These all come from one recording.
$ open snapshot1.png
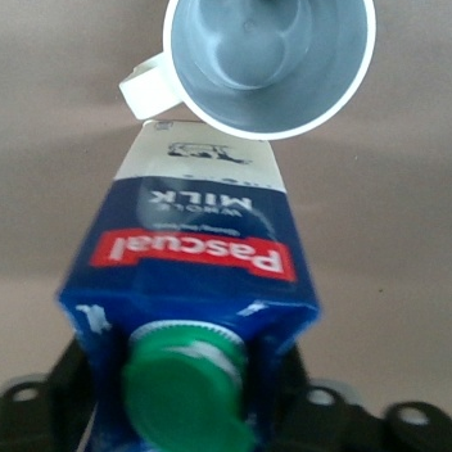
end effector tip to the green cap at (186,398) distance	5 cm.
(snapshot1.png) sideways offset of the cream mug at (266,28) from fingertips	Right: 4 cm.
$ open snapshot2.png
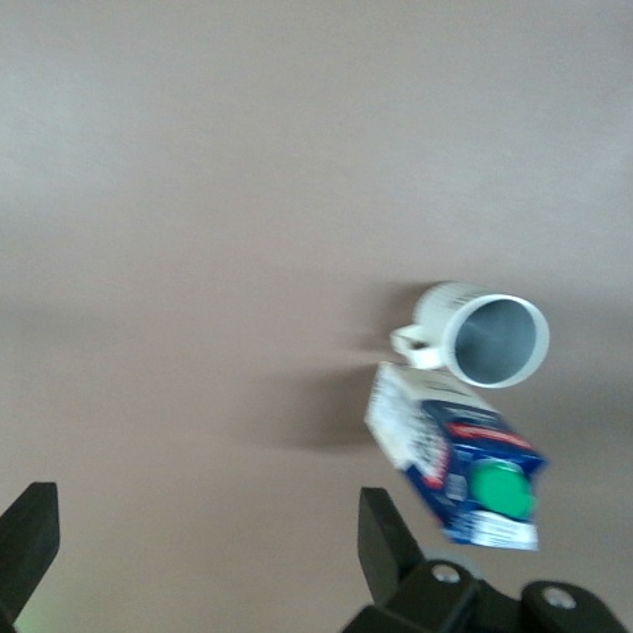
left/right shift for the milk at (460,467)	Right: 17 cm.
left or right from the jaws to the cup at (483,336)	Right.
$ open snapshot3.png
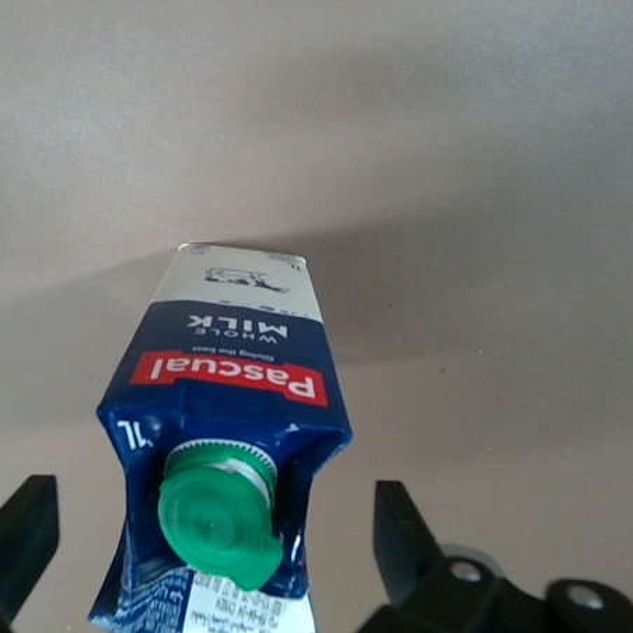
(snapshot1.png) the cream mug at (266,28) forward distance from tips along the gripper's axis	13 cm.
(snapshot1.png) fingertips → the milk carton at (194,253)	5 cm.
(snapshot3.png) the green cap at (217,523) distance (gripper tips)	3 cm.
